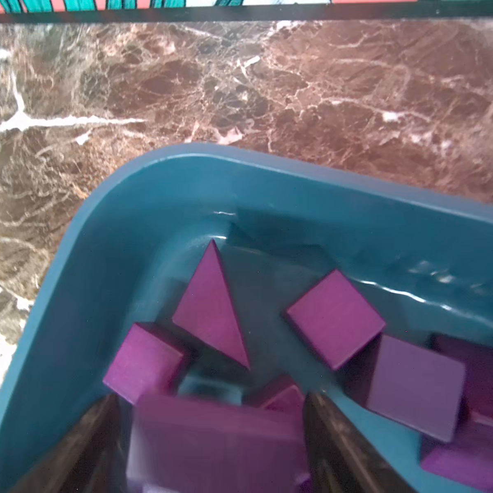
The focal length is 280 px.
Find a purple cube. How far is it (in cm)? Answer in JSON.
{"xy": [332, 315], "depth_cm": 11.8}
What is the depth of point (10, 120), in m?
0.213
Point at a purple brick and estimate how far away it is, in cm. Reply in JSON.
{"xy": [206, 315], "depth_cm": 12.7}
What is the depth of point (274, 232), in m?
0.137
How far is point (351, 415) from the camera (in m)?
0.136
